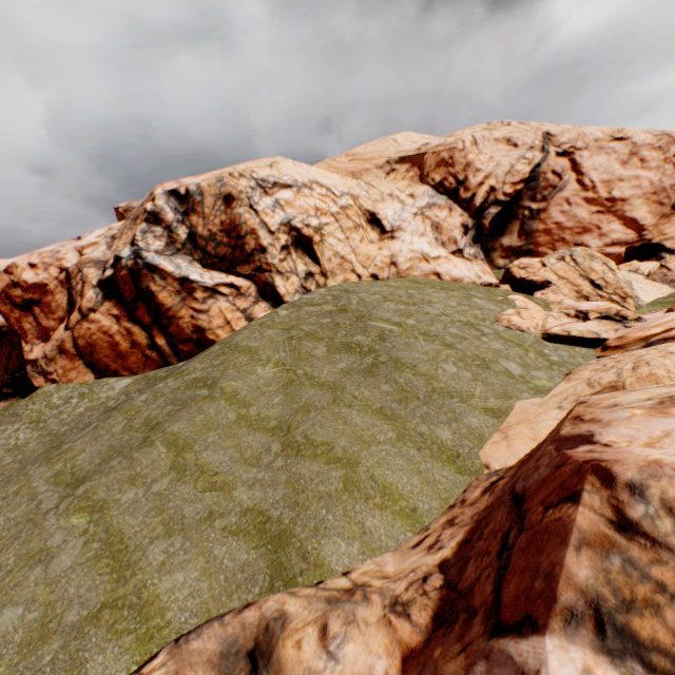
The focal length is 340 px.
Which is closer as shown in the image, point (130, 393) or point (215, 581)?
point (215, 581)

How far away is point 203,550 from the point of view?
9.33 m

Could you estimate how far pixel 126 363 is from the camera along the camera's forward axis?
26062 mm

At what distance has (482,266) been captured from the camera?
3469 centimetres

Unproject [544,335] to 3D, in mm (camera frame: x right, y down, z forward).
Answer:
(11504, -88, 18734)

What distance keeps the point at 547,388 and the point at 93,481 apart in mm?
19054

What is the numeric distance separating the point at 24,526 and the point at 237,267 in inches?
737

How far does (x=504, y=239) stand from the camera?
123 feet

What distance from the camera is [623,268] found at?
99.1 ft

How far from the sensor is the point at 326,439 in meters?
12.4

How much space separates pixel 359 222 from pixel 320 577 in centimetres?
2756

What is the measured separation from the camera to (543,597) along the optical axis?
135 inches

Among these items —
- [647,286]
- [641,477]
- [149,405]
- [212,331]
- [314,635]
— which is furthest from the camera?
[647,286]

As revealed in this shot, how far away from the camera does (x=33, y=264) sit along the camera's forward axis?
28.0 meters

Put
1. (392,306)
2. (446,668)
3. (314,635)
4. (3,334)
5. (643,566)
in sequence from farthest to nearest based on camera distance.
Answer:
(3,334), (392,306), (314,635), (446,668), (643,566)

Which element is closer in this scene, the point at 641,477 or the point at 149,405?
the point at 641,477

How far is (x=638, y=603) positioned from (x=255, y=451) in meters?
11.5

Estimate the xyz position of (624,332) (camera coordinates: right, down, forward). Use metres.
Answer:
(14.96, -0.25, 17.56)

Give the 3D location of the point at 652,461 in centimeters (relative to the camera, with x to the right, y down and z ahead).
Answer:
(343, 135, 367)

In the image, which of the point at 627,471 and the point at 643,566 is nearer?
the point at 643,566

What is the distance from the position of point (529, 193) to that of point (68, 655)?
4547 centimetres

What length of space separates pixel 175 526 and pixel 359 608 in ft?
22.1

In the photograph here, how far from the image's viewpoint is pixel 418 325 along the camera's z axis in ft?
63.2
